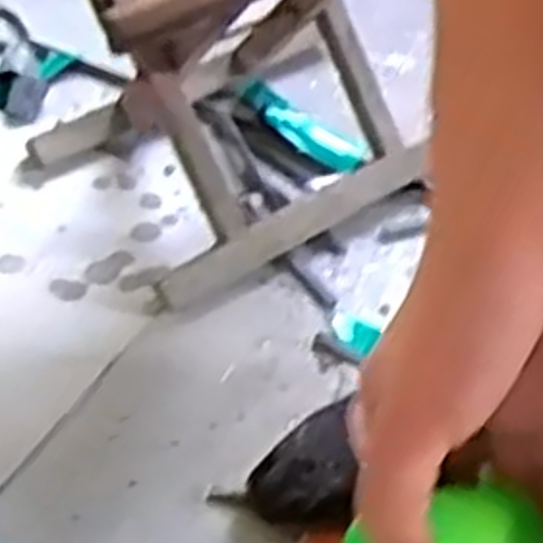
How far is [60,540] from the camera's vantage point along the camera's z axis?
0.806m

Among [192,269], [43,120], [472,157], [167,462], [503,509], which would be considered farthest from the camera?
[43,120]

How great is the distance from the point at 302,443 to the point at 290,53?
18.85 inches

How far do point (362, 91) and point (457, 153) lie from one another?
69.8 centimetres

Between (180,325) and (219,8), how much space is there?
0.271 m

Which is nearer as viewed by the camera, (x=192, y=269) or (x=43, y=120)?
(x=192, y=269)

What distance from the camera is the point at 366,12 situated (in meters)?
1.187

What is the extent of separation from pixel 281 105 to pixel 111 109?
15.8 cm

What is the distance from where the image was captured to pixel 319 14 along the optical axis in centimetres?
99.8

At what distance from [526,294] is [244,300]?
626 mm

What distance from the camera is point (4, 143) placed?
3.583 ft

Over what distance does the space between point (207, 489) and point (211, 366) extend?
0.120 metres

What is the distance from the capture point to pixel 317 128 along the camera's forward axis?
1100 millimetres

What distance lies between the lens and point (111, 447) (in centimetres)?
85.9

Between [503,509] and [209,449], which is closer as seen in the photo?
[503,509]

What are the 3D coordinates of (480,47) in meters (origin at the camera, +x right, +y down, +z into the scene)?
(0.060, -0.065, 0.334)

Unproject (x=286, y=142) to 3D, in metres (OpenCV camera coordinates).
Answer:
(0.015, -0.121, 1.096)

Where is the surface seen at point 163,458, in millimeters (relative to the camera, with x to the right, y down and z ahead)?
(-77, 135, 849)

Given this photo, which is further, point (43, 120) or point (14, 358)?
point (43, 120)

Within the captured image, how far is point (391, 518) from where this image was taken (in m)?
0.351

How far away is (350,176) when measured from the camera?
1.027 meters

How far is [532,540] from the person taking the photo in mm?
389

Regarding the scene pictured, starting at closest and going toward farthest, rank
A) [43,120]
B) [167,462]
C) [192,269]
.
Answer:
[167,462] → [192,269] → [43,120]
